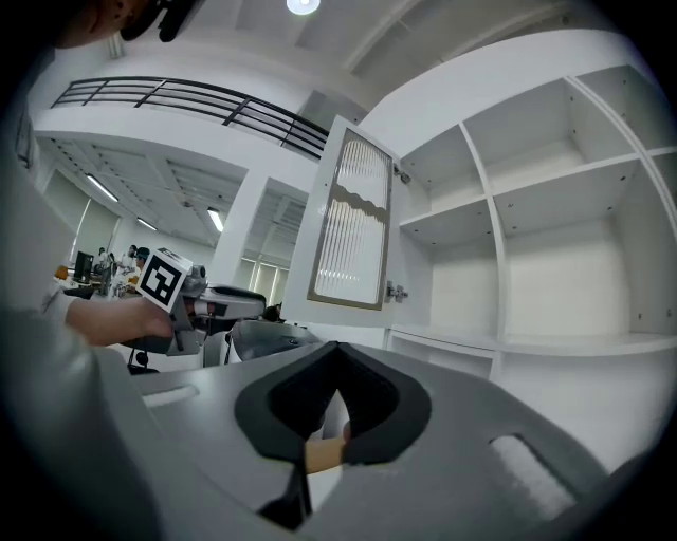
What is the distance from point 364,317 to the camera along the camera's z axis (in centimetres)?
38.7

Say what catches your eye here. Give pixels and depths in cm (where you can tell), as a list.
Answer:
- ribbed glass panel (354, 228)
- cabinet hinge (398, 292): 44.9 cm

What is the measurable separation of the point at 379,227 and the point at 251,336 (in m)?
0.742

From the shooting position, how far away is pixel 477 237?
0.425 meters

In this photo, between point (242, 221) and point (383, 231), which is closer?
point (383, 231)

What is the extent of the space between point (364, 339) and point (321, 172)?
2.589 feet

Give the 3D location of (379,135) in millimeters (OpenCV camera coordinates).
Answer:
(354, -1189, 1174)

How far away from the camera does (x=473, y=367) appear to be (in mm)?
369

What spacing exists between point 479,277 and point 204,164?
2241mm

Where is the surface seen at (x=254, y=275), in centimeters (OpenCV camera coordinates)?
(-300.5, 24.8, 526.0)

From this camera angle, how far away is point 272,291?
545.3 cm

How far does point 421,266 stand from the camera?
536mm

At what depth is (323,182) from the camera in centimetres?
36.9

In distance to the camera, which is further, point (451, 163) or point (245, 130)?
point (245, 130)

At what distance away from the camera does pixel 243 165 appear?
1.212 m

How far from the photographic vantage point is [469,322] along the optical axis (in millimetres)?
424

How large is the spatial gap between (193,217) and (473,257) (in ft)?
14.830

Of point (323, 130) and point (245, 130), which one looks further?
point (323, 130)
